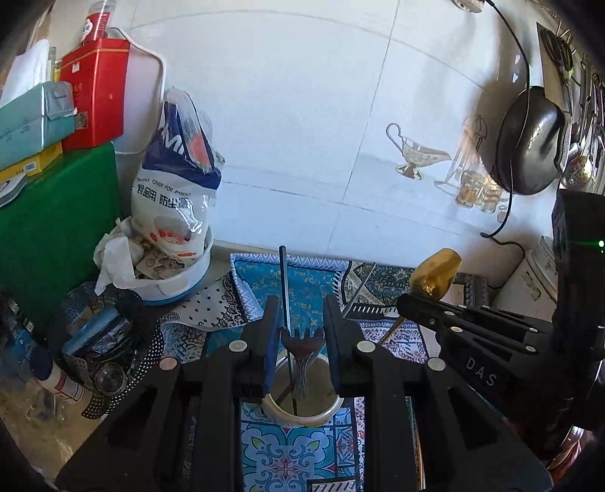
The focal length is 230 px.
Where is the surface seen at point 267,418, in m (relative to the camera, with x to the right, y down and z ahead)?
(-0.048, 0.235, 0.248)

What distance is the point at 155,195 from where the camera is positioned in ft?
0.873

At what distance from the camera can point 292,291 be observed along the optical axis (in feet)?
1.452

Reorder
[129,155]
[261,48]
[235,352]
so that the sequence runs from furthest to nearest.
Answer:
[129,155] > [261,48] > [235,352]

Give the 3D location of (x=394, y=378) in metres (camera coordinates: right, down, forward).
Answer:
(0.029, 0.042, 0.061)

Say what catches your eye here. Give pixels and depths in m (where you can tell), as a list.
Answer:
- spoon (437, 273): 0.157 m
- cream cup (303, 416): 0.189 m
- white cooker (537, 276)
- plastic bag (178, 212): 0.279 m
- green box (49, 227)
- dark fork (303, 346): 0.120 m

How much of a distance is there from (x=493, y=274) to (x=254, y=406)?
66.8 cm

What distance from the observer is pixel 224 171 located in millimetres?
364

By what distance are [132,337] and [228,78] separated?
0.396m

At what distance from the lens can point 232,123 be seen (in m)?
0.315

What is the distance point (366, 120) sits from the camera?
0.310 m

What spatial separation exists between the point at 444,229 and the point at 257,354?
0.467 m

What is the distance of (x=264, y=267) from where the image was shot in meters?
0.460

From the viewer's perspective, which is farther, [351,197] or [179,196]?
[351,197]

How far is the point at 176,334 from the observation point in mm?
314

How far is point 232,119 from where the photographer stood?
311 mm

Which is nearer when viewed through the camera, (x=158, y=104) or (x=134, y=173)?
(x=158, y=104)

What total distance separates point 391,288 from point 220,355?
48.2cm
